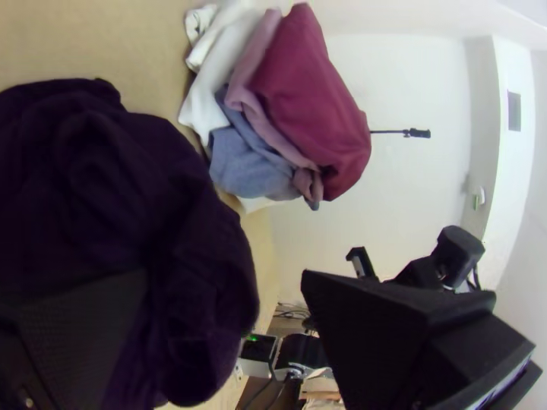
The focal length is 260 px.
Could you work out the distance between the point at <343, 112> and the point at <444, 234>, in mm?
193 mm
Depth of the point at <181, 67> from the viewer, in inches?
10.5 in
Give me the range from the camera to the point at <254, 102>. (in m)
0.248 m
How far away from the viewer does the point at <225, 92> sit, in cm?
26.5 cm
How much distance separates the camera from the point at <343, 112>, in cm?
31.7 cm
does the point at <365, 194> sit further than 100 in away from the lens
no
